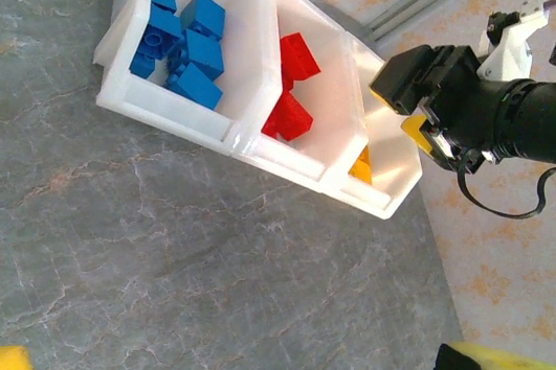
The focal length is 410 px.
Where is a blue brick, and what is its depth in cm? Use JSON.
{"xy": [203, 16], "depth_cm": 37.4}
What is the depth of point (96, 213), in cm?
28.8
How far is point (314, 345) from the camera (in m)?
0.386
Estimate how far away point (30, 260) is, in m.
0.250
